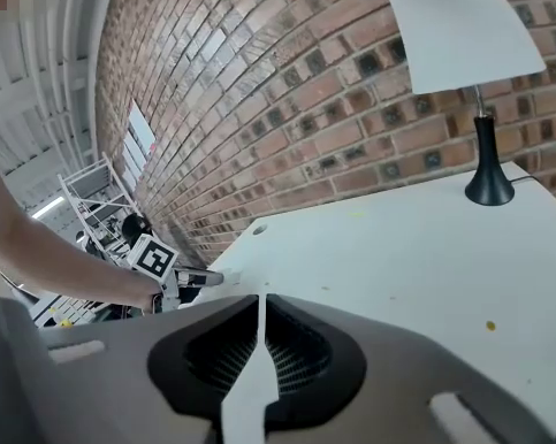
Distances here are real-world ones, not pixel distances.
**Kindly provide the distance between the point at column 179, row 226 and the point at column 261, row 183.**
About 102.1 centimeters

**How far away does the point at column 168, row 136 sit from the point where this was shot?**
About 68.9 centimeters

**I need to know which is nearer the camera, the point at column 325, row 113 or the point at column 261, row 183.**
The point at column 325, row 113

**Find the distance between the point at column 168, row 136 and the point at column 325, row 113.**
About 74.3 centimeters

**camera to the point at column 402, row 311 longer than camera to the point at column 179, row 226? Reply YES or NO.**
NO

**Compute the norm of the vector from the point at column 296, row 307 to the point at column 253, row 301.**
About 2.6 centimeters

